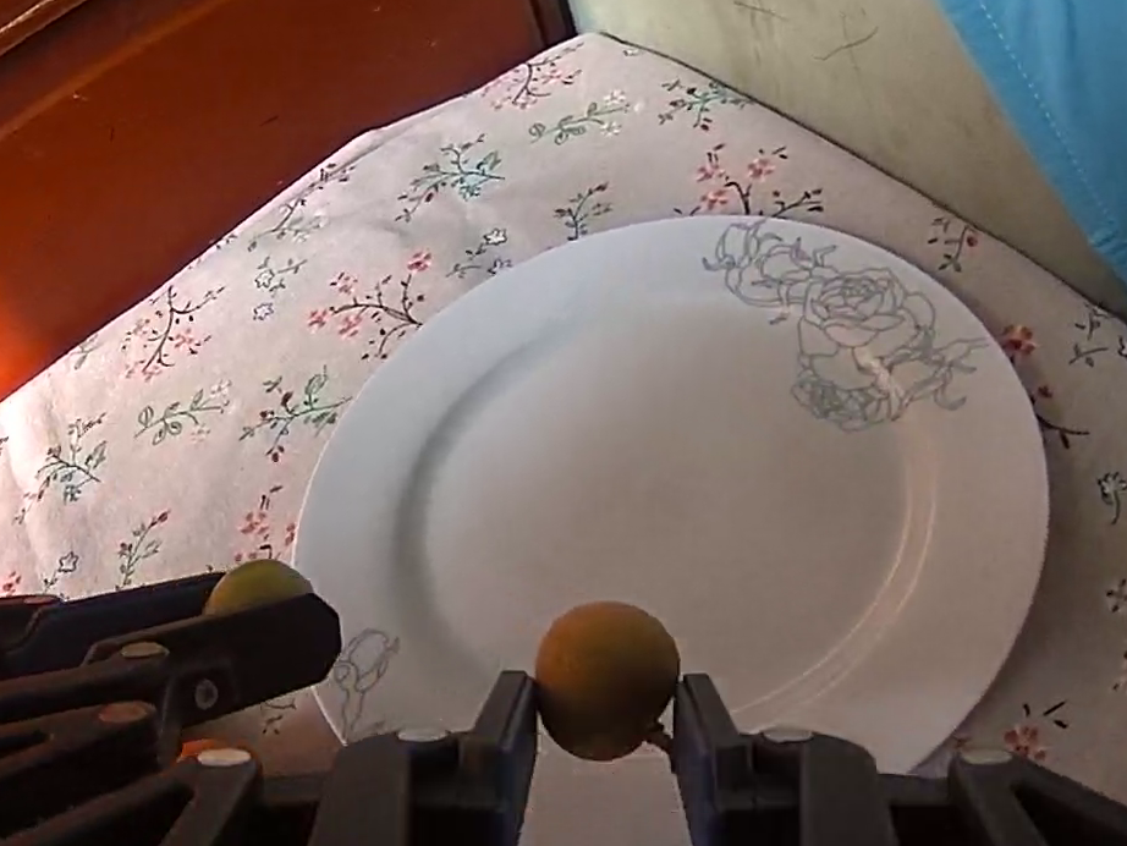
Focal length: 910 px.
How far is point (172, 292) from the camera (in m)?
0.37
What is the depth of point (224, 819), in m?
0.07
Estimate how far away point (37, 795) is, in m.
0.09
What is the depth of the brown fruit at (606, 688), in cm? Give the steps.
Physical size ≈ 2.6 cm
Endpoints: (606, 602), (606, 762)
Size in pixels = 762 - 602 = 160 px
Depth = focal length × physical size / size in pixels = 910 × 2.6 / 160 = 14.8 cm
